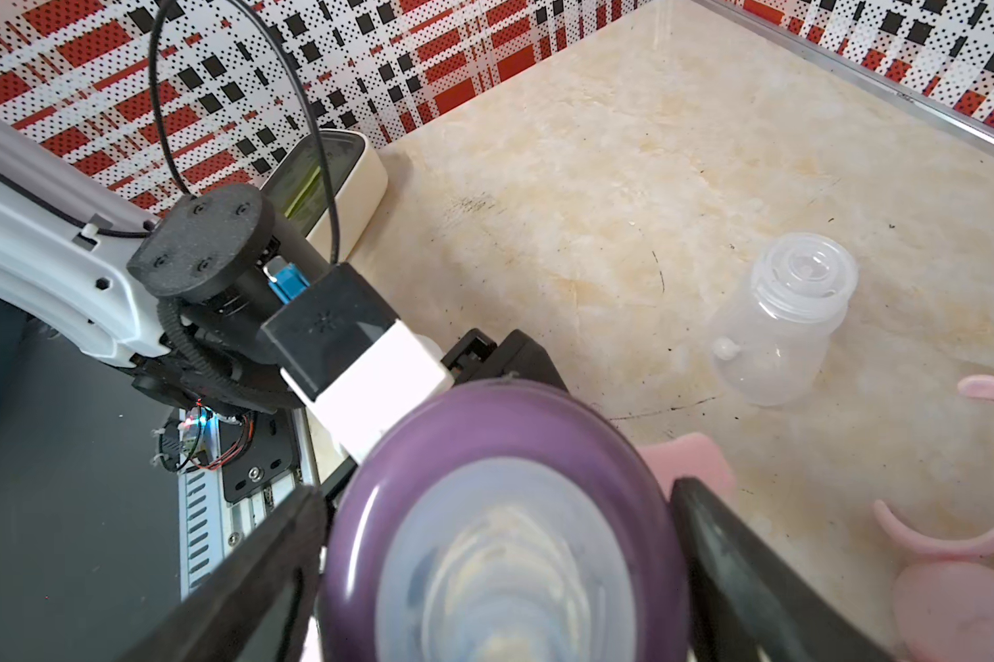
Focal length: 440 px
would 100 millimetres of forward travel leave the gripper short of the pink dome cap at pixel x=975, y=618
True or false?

False.

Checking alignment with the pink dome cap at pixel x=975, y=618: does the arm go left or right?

right

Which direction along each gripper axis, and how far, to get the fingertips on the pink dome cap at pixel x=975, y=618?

Right: 265 millimetres / down: 181 millimetres / forward: 76 millimetres.

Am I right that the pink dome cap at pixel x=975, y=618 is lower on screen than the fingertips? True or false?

True.

